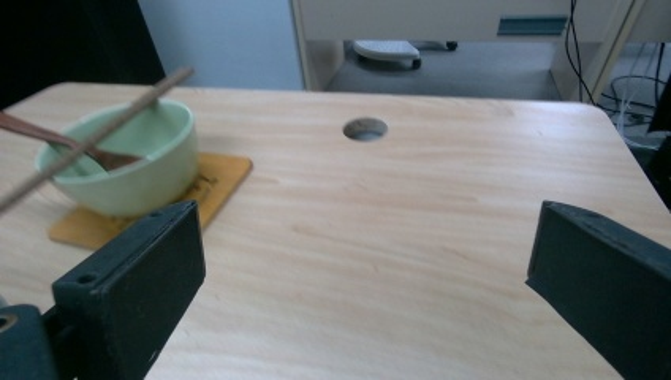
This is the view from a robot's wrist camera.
In terms of distance to the camera, between the spot at pixel (299, 133) and the spot at pixel (209, 303) the larger belongs to the spot at pixel (299, 133).
Along the depth axis, the spot at pixel (43, 89) lies beyond the spot at pixel (105, 205) by one hundred fifteen centimetres.
The z-distance from the camera to the spot at pixel (372, 86) is one hundred eighty centimetres.
The spot at pixel (287, 35) sits one hundred forty-nine centimetres from the camera.
The spot at pixel (105, 205) and the spot at pixel (287, 35) sit about one hundred forty centimetres from each other.
The depth of the spot at pixel (445, 91) is one hundred seventy centimetres.
Between the spot at pixel (299, 133) and the spot at pixel (445, 91), the distance is one hundred forty-nine centimetres.
The actual distance between the spot at pixel (209, 303) and the spot at pixel (372, 86) is close to one hundred seventy-one centimetres.
